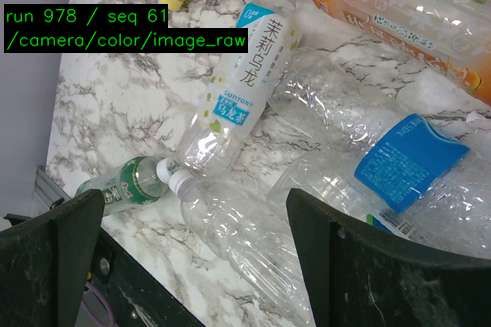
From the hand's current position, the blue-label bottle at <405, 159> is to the right.
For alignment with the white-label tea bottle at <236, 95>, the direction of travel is right.
